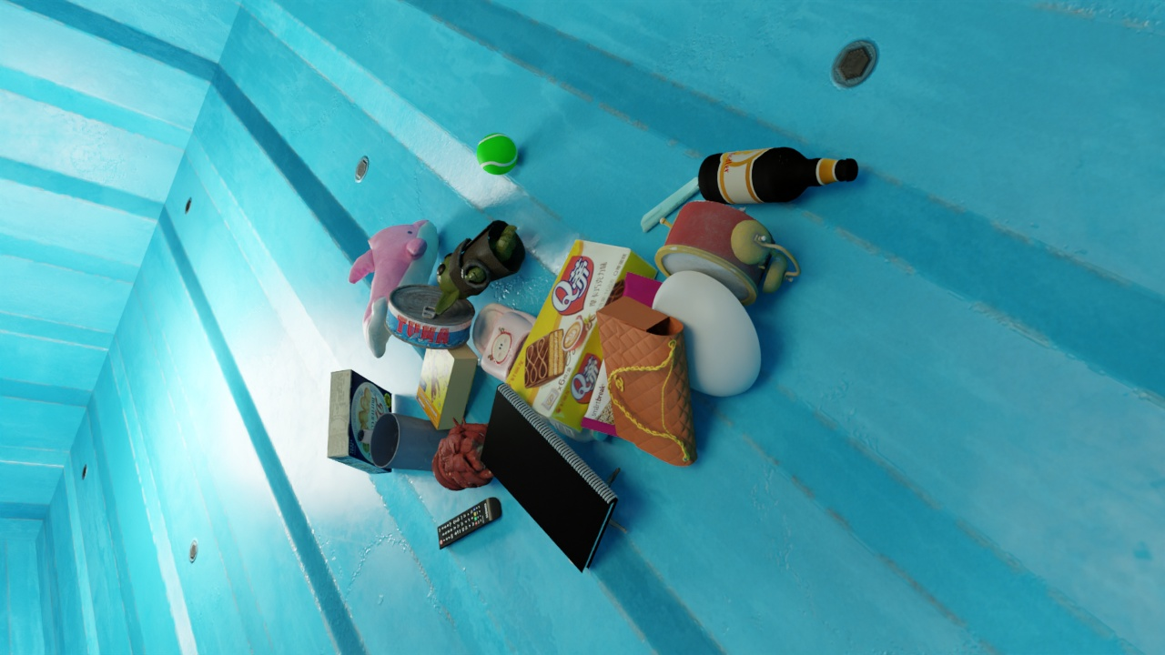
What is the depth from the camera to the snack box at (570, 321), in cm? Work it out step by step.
Edges: (614, 245), (546, 418)
Actual span across the line of sight: about 23.6 cm
Apparent span = sqrt((614 - 546)^2 + (418 - 245)^2) = 186 px
Focal length: about 840 px
Depth = focal length * actual span / apparent span = 840 * 23.6 / 186 = 106.6 cm
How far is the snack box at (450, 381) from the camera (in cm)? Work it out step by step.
Edges: (463, 345), (446, 430)
Actual span across the line of sight: about 13.4 cm
Apparent span = sqrt((463 - 446)^2 + (430 - 345)^2) = 87 px
Depth = focal length * actual span / apparent span = 840 * 13.4 / 87 = 129.4 cm
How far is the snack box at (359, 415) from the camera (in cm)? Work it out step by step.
Edges: (361, 375), (357, 469)
Actual span across the line of sight: about 15.4 cm
Apparent span = sqrt((361 - 357)^2 + (469 - 375)^2) = 94 px
Depth = focal length * actual span / apparent span = 840 * 15.4 / 94 = 137.6 cm
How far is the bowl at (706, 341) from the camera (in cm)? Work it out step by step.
Edges: (680, 271), (739, 394)
Actual span across the line of sight: about 14.7 cm
Apparent span = sqrt((739 - 680)^2 + (394 - 271)^2) = 136 px
Depth = focal length * actual span / apparent span = 840 * 14.7 / 136 = 90.8 cm
